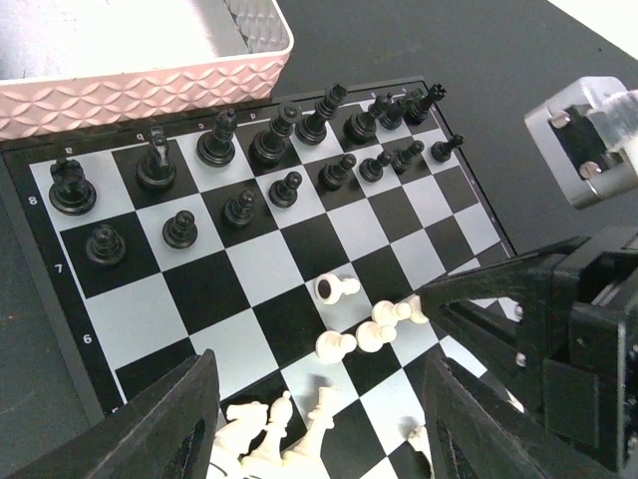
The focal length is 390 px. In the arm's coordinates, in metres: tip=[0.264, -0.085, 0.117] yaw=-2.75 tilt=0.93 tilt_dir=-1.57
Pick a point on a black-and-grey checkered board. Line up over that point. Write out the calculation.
Black-and-grey checkered board: pixel (231, 294)
Going straight down, the gripper lands at: (229, 386)
Offset right in the picture ≈ -0.003 m
Offset up in the picture ≈ 0.041 m
Picture right, in the arm's axes = (cos(yaw), sin(yaw)) = (cos(-2.75), sin(-2.75)) = (-0.924, -0.382)
Picture up, in the arm's axes = (-sin(yaw), cos(yaw)) = (0.382, -0.924)
Move = offset right × picture right + offset up × picture up = -0.003 × (-0.924, -0.382) + 0.041 × (0.382, -0.924) = (0.018, -0.037) m
New position = tip + move = (0.264, -0.085) + (0.018, -0.037) = (0.282, -0.122) m
Distance to move = √(0.018² + (-0.037)²) = 0.041 m
Lined up to begin with (within 0.02 m)? 0.041 ≥ 0.02, so no
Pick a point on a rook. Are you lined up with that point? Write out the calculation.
Rook: pixel (72, 194)
Going straight down, the gripper lands at: (229, 386)
Offset right in the picture ≈ -0.075 m
Offset up in the picture ≈ 0.072 m
Picture right, in the arm's axes = (cos(yaw), sin(yaw)) = (cos(-2.75), sin(-2.75)) = (-0.924, -0.382)
Picture up, in the arm's axes = (-sin(yaw), cos(yaw)) = (0.382, -0.924)
Move = offset right × picture right + offset up × picture up = -0.075 × (-0.924, -0.382) + 0.072 × (0.382, -0.924) = (0.097, -0.038) m
New position = tip + move = (0.264, -0.085) + (0.097, -0.038) = (0.361, -0.123) m
Distance to move = √(0.097² + (-0.038)²) = 0.104 m
Lined up (within 0.02 m)? 0.104 ≥ 0.02, so no
